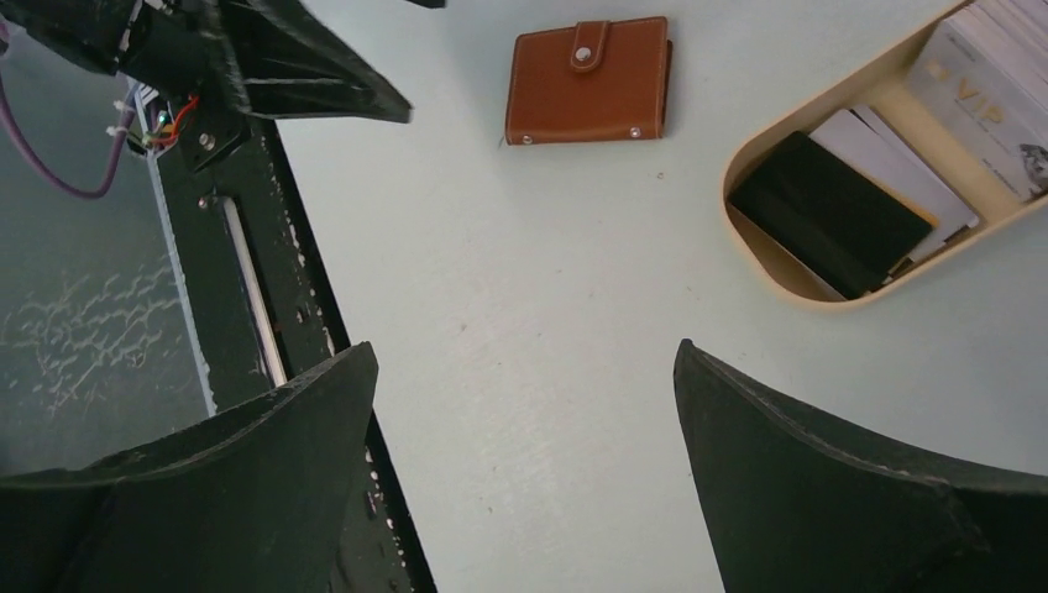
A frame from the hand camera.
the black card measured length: 85 millimetres
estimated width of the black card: 54 millimetres
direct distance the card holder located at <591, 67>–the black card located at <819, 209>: 165 millimetres
